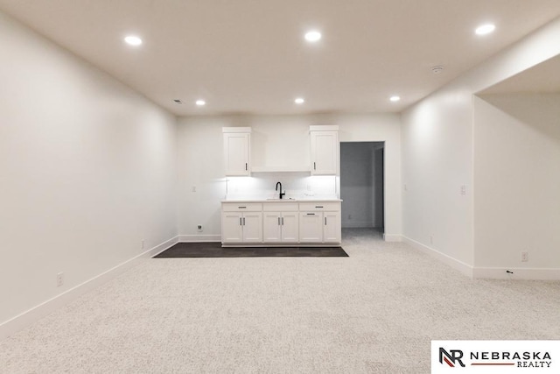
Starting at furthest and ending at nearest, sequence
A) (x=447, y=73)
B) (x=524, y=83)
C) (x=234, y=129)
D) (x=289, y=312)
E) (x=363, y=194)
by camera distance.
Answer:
(x=363, y=194) → (x=234, y=129) → (x=447, y=73) → (x=524, y=83) → (x=289, y=312)

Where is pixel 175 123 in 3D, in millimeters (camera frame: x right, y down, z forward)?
(-2226, -1360, 6004)

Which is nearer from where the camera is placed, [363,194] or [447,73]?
[447,73]

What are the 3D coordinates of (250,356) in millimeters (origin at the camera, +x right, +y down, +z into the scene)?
(-208, 1199, 2002)

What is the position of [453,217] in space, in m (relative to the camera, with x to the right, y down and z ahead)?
(2.48, 0.44, 4.03)

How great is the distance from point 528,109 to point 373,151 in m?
4.59

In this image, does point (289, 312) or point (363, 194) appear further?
point (363, 194)

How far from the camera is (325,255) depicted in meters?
4.83

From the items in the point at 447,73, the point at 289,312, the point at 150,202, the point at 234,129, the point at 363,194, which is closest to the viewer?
the point at 289,312

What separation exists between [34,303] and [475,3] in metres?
4.62

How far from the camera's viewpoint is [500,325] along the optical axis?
2377 mm

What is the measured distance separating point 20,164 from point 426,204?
17.5 ft

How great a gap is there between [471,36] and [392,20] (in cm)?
96

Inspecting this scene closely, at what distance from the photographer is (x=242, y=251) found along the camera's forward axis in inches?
203

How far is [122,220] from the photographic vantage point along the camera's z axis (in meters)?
3.95

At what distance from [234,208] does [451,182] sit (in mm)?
3690

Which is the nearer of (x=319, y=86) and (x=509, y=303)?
(x=509, y=303)

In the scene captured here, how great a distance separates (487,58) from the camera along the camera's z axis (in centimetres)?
332

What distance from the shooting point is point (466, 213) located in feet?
12.2

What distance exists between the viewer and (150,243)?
190 inches

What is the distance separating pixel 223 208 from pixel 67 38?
11.2 feet

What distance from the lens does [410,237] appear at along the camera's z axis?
5.47 m

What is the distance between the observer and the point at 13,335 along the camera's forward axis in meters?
2.32
